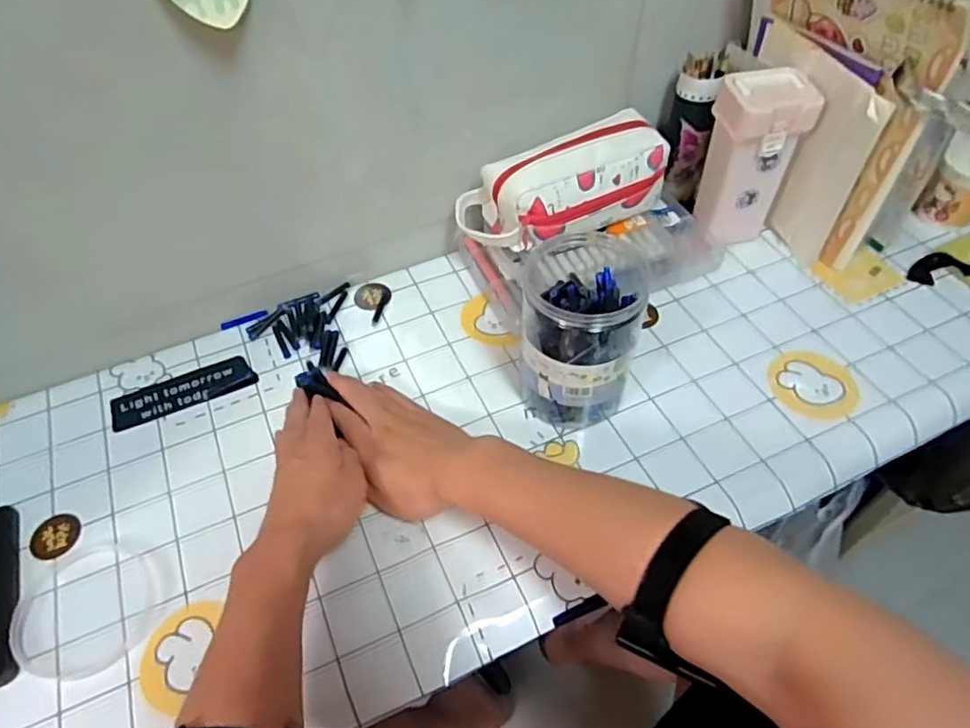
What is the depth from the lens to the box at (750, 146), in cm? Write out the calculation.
Edges: (792, 68), (709, 237)
Real size across the view ≈ 20.1 cm
Size in pixels = √((792 - 709)² + (237 - 68)²) = 188 px
Focal length ≈ 620 px
Depth = focal length × real size / size in pixels = 620 × 20.1 / 188 = 66.3 cm
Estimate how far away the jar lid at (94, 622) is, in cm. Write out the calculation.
Edges: (13, 619), (155, 619)
Real size across the view ≈ 11.1 cm
Size in pixels = 155 - 13 = 142 px
Depth = focal length × real size / size in pixels = 620 × 11.1 / 142 = 48.5 cm
